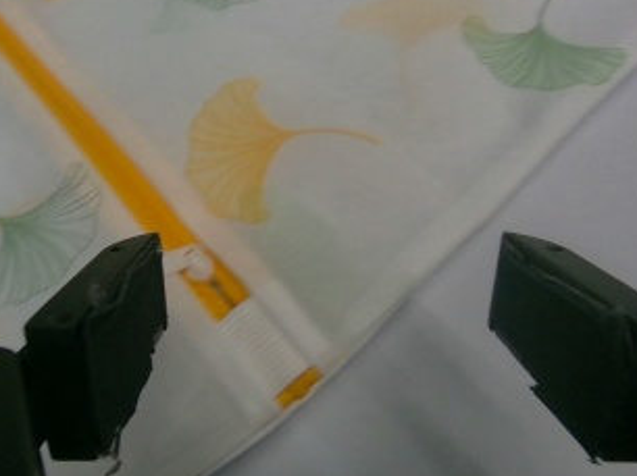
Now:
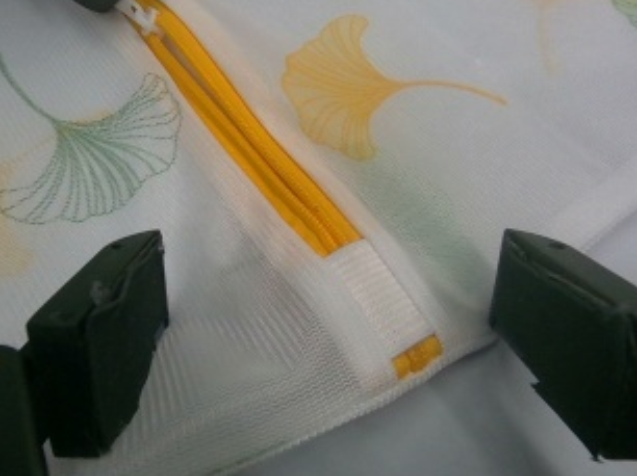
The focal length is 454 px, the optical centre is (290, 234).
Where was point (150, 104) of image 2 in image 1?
[75, 189]
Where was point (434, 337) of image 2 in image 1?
[312, 369]
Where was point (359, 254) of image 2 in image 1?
[247, 312]
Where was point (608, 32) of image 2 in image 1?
[464, 70]
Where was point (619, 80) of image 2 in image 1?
[473, 113]
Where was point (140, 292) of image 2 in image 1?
on the gripper
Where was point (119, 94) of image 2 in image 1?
[49, 187]
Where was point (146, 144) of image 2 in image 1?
[76, 229]
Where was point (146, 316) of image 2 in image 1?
on the gripper
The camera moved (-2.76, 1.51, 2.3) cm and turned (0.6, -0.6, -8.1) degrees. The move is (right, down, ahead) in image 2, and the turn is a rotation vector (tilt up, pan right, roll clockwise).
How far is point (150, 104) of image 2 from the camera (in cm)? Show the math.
Same point in image 1: (75, 189)
Lens distortion: small
Without the rotation = (75, 189) rotated by (-0.6, 0.6, 8.1) degrees = (89, 165)
Parallax in x = 89 − 150 = -61 px
Pixels from centre = 89 − 290 = -201 px
Depth = (focal length × move right − pixels from centre × move ahead) / parallax = (454 × (-2.76) − (-201) × 2.3) / (-61) = (-1253.04 − (-462.3)) / (-61) = -790.74 / (-61) = 13.0 cm
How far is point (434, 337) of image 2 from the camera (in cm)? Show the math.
Same point in image 1: (312, 369)
Lens distortion: small
Without the rotation = (312, 369) rotated by (-0.6, 0.6, 8.1) degrees = (297, 376)
Parallax in x = 297 − 434 = -137 px
Pixels from centre = 297 − 290 = 7 px
Depth = (focal length × move right − pixels from centre × move ahead) / parallax = (454 × (-2.76) − 7 × 2.3) / (-137) = (-1253.04 − 16.1) / (-137) = -1269.14 / (-137) = 9.3 cm
